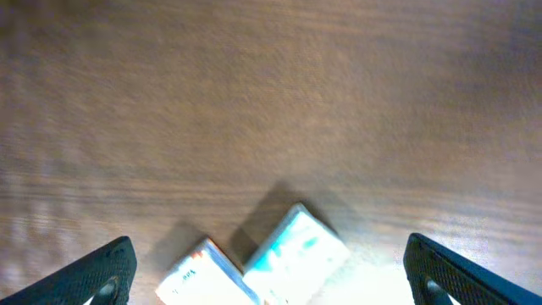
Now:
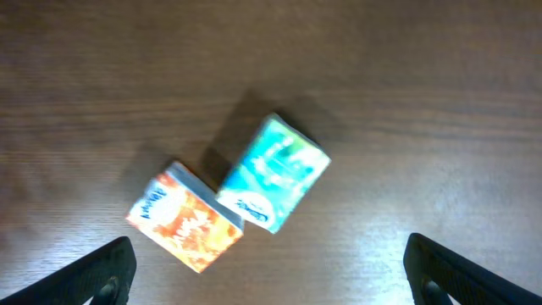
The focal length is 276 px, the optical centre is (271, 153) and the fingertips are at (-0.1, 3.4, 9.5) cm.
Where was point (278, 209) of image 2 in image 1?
[299, 293]
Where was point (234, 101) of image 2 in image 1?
[265, 189]
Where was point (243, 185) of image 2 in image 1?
[269, 268]
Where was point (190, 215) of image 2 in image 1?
[217, 293]
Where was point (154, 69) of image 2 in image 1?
[200, 158]
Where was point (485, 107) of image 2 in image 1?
[482, 209]
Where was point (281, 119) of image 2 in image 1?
[305, 208]
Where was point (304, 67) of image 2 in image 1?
[328, 166]
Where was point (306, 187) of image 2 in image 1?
[326, 275]
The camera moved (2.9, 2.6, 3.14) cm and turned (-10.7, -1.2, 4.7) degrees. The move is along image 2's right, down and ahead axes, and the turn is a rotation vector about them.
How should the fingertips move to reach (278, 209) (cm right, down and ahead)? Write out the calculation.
In image 1: (299, 293)
Lens distortion: small
Without the rotation = (299, 293) rotated by (10.7, 1.2, -4.7) degrees = (311, 231)
Disparity in x = 311 - 278 = 33 px
Pixels from centre = 311 - 271 = 40 px
Depth = (focal length · move right - pixels from centre · move ahead) / disparity = (276 · 2.9 - 40 · 3.14) / 33 = (800.4 - 125.6) / 33 = 674.8 / 33 = 20.4 cm
Right of the camera = (x - centre x) · depth / focal length = (278 - 271) · 20.4 / 276 = 0.5 cm
Down from the camera = (y - centre y) · depth / focal length = (209 - 153) · 20.4 / 276 = 4.1 cm
From the fingertips = (right, down, depth) - fingertips = (0.5, 4.1, 20.4) - (-0.1, 3.4, 9.5) = (0.6, 0.7, 10.9) cm
Would closing now pinch that exact spot? no
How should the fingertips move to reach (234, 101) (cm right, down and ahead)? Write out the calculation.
In image 1: (265, 189)
Lens distortion: small
Without the rotation = (265, 189) rotated by (10.7, 1.2, -4.7) degrees = (272, 137)
Disparity in x = 272 - 234 = 38 px
Pixels from centre = 272 - 271 = 1 px
Depth = (focal length · move right - pixels from centre · move ahead) / disparity = (276 · 2.9 - 1 · 3.14) / 38 = (800.4 - 3.14) / 38 = 797.26 / 38 = 21.0 cm
Right of the camera = (x - centre x) · depth / focal length = (234 - 271) · 21.0 / 276 = -2.8 cm
Down from the camera = (y - centre y) · depth / focal length = (101 - 153) · 21.0 / 276 = -4.0 cm
From the fingertips = (right, down, depth) - fingertips = (-2.8, -4.0, 21.0) - (-0.1, 3.4, 9.5) = (-2.7, -7.4, 11.5) cm
Would closing now pinch that exact spot? no
